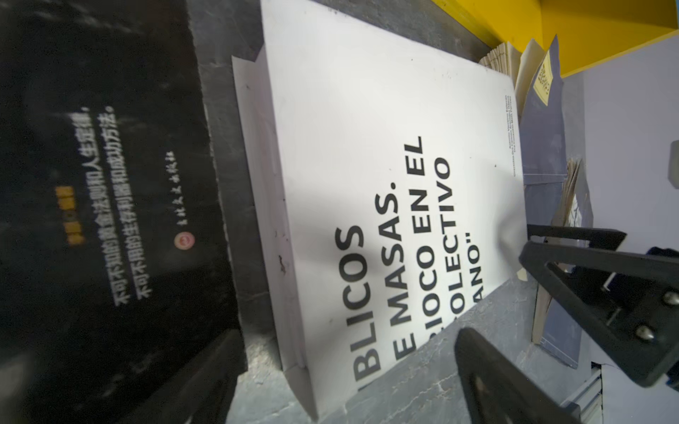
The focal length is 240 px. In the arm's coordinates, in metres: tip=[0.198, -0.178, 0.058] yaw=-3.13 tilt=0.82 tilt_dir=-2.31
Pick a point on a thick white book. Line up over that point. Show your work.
Thick white book: at (380, 125)
Going straight down, the gripper lands at: (330, 339)
Gap right in the picture ≈ 0.024 m
Gap up in the picture ≈ 0.091 m
Picture right, in the arm's axes = (cos(yaw), sin(yaw)) = (cos(-3.13), sin(-3.13)) = (-1.000, -0.012)
Picture up, in the arm's axes = (-sin(yaw), cos(yaw)) = (0.012, -1.000)
Move = gap right × picture right + gap up × picture up = 0.024 × (-1.000, -0.012) + 0.091 × (0.012, -1.000) = (-0.023, -0.091) m
Target = tip + move = (0.198, -0.178) + (-0.023, -0.091) = (0.175, -0.269) m
Distance to move = √((-0.023)² + (-0.091)²) = 0.094 m
Lined up before moving (within 0.02 m)? 0.094 ≥ 0.02, so no
